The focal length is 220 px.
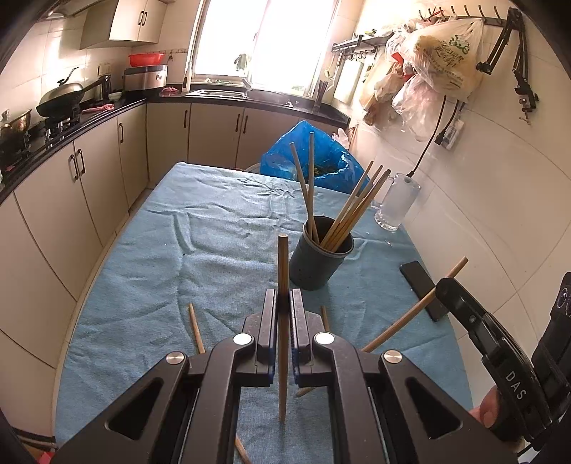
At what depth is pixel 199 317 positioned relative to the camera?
10.89 inches

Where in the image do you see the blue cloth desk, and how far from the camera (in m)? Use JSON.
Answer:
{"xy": [161, 268], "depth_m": 0.314}

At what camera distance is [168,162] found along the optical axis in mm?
1443

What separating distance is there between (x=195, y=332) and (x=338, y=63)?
1.92 m

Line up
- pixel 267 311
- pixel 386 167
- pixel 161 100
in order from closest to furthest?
pixel 267 311, pixel 386 167, pixel 161 100

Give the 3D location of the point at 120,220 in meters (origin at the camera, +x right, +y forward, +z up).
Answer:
(-1.106, 1.176, 0.123)

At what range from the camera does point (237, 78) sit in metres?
1.56

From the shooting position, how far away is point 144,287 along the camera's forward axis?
0.919 feet

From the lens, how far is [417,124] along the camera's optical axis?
595 mm

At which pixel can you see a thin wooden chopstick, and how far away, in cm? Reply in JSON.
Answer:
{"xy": [283, 271], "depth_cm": 11.7}

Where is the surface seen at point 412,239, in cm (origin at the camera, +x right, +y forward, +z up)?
(46.8, 70.1, -0.1)

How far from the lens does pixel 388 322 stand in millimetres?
347

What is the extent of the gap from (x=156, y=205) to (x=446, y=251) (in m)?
0.79

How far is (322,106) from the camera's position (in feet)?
5.41

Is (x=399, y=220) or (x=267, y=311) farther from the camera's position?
(x=399, y=220)

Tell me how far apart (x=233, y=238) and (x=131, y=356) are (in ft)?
0.90

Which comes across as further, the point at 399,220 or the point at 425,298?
the point at 399,220

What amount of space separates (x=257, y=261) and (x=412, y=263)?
378 mm

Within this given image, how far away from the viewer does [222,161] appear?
148.6 centimetres
